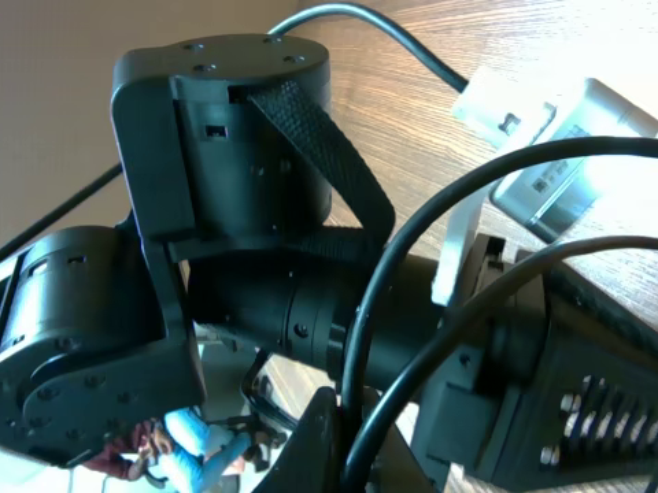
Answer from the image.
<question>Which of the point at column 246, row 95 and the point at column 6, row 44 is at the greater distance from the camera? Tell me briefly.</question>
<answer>The point at column 6, row 44 lies farther out.</answer>
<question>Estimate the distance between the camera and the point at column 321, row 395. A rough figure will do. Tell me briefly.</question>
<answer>I'd estimate 9 cm.</answer>
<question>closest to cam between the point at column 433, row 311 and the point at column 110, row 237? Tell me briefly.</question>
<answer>Closer: the point at column 433, row 311</answer>
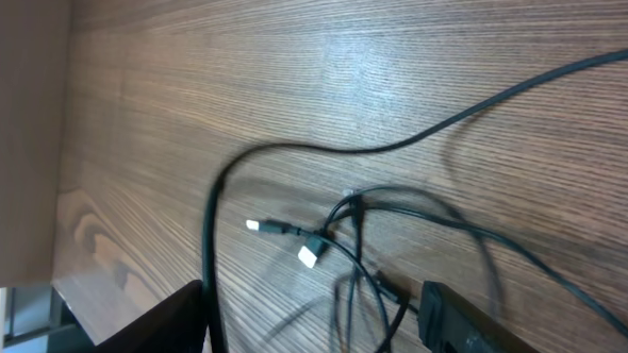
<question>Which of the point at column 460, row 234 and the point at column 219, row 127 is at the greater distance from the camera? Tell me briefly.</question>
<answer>The point at column 219, row 127 lies farther out.</answer>
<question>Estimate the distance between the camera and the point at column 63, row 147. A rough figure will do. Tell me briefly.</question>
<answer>I'd estimate 67 cm.</answer>
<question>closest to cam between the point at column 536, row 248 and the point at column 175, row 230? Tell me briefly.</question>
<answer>Closer: the point at column 536, row 248</answer>
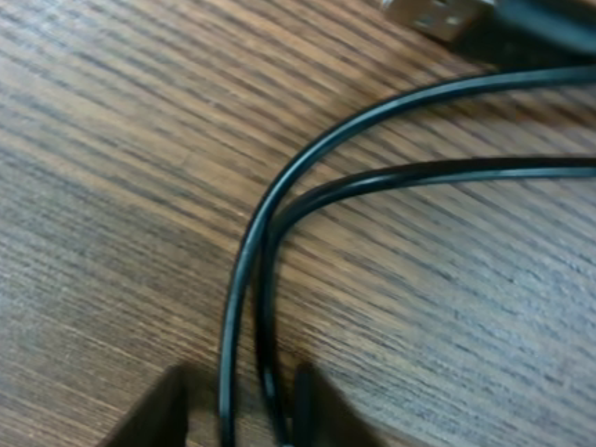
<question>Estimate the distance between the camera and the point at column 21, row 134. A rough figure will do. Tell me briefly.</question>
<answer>I'd estimate 8 cm.</answer>
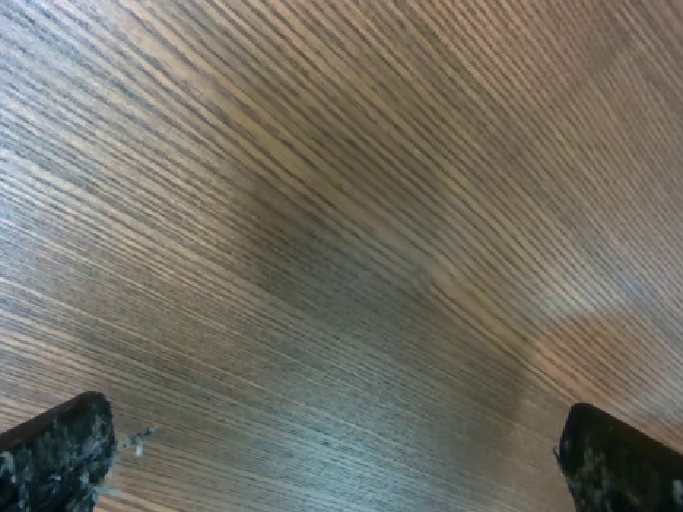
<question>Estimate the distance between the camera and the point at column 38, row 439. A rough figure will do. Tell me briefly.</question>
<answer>I'd estimate 7 cm.</answer>
